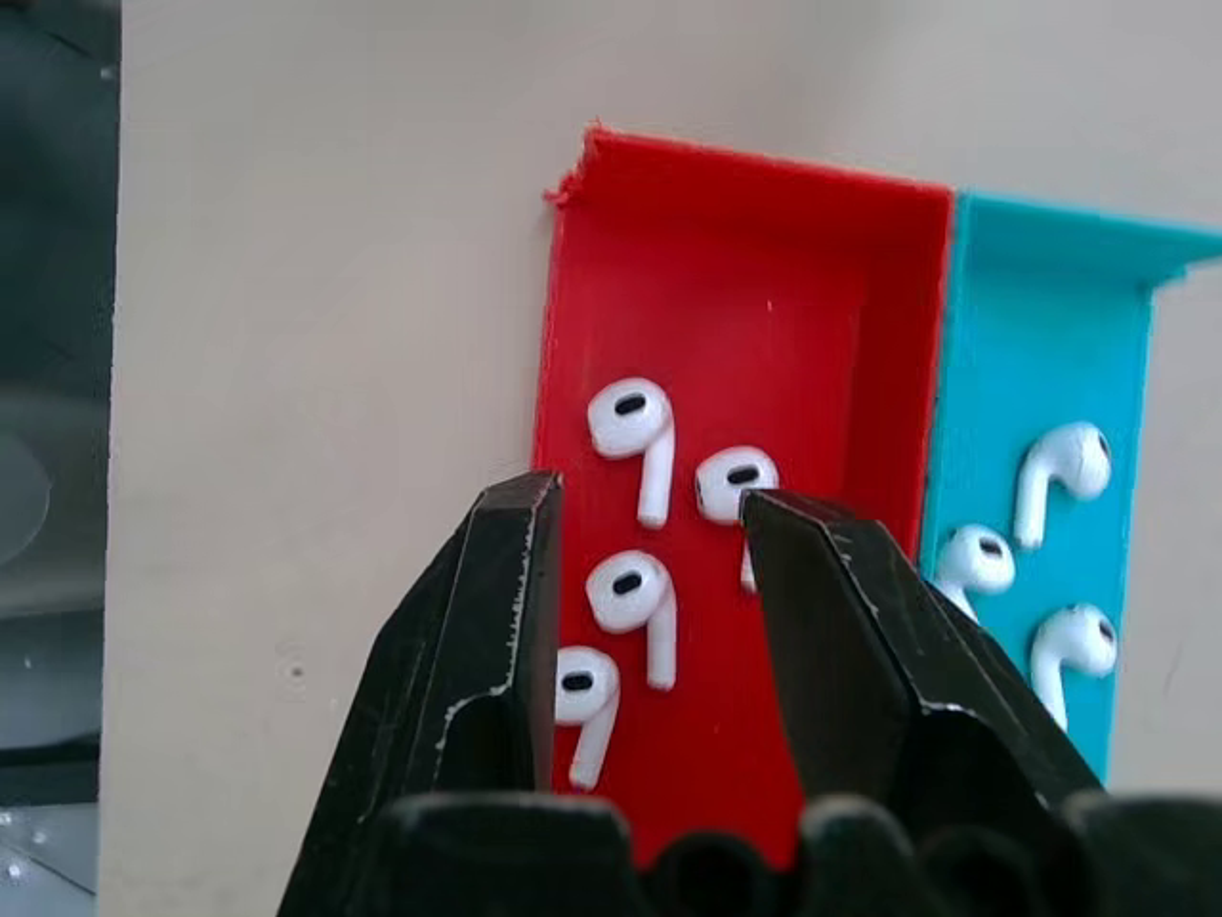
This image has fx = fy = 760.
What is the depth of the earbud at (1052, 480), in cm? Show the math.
Real size ~ 2.4 cm
Endpoints: (1013, 514), (1103, 437)
Apparent size = sqrt((1103 - 1013)**2 + (514 - 437)**2) = 118 px
Distance = focal length * real size / apparent size = 760 * 2.4 / 118 = 15.5 cm
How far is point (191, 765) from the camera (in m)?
0.144
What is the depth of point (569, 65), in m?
0.149
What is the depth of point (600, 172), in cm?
13.7
